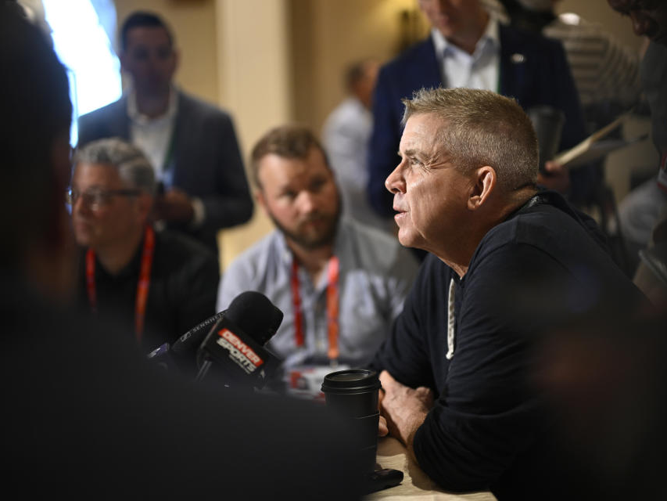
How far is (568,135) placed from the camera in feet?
7.40

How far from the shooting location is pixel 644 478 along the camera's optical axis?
1.07 metres

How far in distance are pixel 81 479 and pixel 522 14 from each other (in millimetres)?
2199

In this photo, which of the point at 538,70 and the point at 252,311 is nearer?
the point at 252,311

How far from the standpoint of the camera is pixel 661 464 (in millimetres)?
877

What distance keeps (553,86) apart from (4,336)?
193cm

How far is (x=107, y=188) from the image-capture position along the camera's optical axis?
2.71m

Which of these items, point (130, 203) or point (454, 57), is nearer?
point (454, 57)

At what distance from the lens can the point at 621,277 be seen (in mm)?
1376

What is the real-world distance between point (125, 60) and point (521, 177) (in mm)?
2506

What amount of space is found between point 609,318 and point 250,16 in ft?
16.6

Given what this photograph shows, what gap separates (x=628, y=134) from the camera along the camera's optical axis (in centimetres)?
200

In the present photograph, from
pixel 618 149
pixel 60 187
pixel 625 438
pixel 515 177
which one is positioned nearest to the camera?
pixel 60 187

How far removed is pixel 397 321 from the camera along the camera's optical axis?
1845mm

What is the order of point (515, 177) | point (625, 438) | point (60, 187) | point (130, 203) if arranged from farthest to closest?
point (130, 203), point (515, 177), point (625, 438), point (60, 187)

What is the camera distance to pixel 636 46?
182 cm

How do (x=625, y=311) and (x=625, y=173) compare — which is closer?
(x=625, y=311)

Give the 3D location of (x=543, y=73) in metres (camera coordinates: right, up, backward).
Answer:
(0.66, 0.55, -2.30)

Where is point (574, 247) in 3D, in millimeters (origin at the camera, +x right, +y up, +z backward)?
(442, 5, -1339)

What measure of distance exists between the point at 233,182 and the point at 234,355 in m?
2.28

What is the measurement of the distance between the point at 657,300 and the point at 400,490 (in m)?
0.57

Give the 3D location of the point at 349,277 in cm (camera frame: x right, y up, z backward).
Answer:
(6, -10, -279)

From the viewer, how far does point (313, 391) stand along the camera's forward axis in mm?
2088
